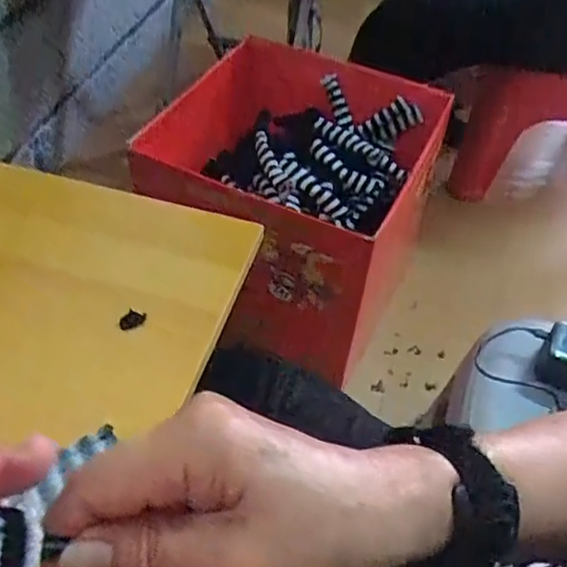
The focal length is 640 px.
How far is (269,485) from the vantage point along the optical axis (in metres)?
0.210

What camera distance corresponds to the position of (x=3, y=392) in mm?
438

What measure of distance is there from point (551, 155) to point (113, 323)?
4.180 feet

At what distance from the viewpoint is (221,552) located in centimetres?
20.4

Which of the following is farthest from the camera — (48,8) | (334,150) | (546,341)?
(48,8)

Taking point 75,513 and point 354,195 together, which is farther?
point 354,195

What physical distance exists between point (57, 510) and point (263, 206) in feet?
2.076

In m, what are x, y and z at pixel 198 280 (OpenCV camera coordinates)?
(-0.069, -0.003, 0.524)

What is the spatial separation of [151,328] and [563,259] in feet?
3.942

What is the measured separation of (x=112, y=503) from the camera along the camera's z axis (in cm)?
21.2

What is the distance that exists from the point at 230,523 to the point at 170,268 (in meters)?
0.341

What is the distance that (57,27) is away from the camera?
4.569 feet

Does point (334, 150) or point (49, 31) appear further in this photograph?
point (49, 31)

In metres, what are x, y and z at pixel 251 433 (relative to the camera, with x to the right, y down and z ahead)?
(-0.011, 0.051, 0.220)

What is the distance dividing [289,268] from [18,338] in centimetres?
46.4

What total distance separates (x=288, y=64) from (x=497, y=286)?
27.19 inches

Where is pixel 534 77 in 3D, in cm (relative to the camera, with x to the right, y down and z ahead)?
(48.6, -39.8, 123.3)

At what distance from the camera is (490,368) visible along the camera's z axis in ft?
2.464

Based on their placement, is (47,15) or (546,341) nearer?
(546,341)

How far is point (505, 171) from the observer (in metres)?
1.447

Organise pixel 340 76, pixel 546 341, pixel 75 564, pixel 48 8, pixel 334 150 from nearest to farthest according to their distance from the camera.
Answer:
pixel 75 564 < pixel 546 341 < pixel 334 150 < pixel 340 76 < pixel 48 8

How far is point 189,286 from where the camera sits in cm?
52.0

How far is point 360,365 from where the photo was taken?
3.604 ft
